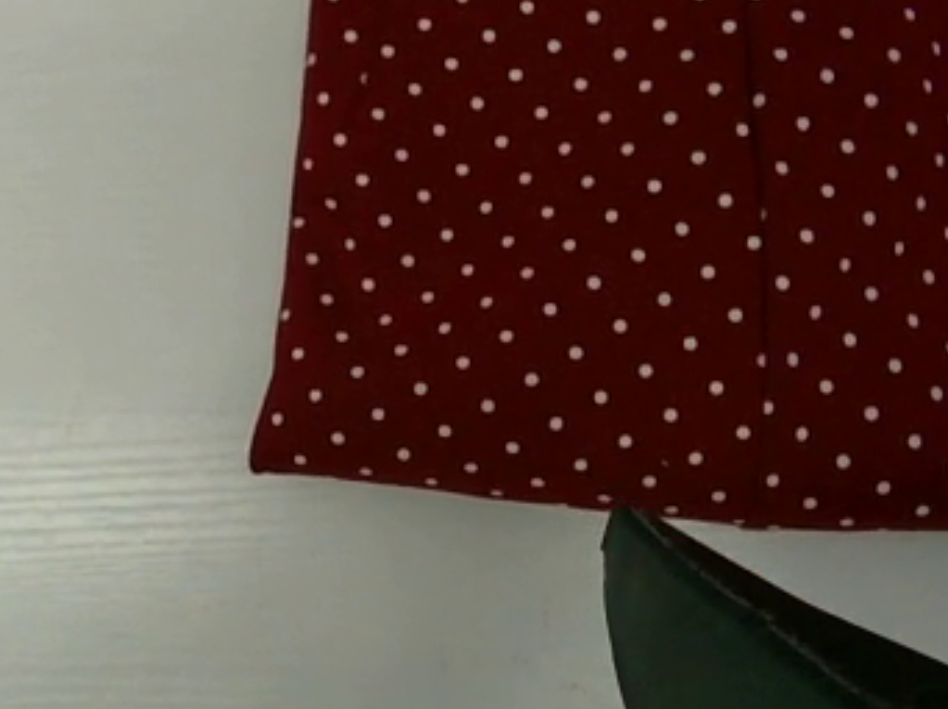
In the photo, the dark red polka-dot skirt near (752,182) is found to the right of the gripper.
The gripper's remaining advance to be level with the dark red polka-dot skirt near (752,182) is 13.7 centimetres.
